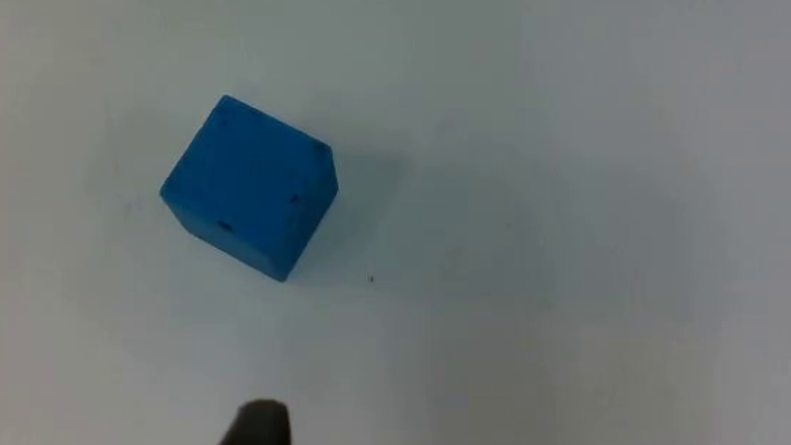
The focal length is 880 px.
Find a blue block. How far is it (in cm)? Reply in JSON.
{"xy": [251, 208], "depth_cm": 33.0}
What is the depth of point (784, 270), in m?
0.357
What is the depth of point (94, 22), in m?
0.422
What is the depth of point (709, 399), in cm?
34.2
